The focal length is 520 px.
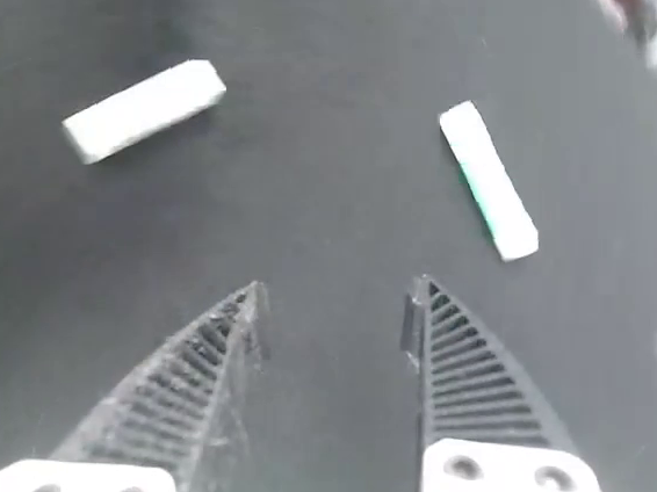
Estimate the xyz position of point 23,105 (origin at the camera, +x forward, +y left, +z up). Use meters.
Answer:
(0.208, 0.121, 0.056)

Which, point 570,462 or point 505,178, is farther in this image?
point 505,178

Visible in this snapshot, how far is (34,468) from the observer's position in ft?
0.253

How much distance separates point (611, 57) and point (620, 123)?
0.047m

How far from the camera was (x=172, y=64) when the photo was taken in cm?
23.4

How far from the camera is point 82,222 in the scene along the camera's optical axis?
0.679 ft

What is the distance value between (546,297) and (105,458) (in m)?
0.250

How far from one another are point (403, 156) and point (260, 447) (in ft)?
0.507

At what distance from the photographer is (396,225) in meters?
0.258

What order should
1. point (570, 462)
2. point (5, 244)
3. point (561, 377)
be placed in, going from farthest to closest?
point (561, 377)
point (5, 244)
point (570, 462)

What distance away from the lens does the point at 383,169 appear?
0.863 feet

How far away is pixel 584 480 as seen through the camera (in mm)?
76

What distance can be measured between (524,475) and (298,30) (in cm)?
23.8

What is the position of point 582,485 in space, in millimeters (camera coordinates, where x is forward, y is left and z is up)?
(75, -36, -34)

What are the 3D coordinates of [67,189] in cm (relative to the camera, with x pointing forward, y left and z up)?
(20.7, 10.3, 2.2)

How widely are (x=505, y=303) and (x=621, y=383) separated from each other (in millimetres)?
82

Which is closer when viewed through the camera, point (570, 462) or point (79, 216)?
point (570, 462)

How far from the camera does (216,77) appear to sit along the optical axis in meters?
0.224

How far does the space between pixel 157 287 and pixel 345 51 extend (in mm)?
152

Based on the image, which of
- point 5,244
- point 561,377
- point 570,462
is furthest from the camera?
point 561,377

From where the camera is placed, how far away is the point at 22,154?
0.204 meters

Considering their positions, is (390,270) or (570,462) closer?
(570,462)

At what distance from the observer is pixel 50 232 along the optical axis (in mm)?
202
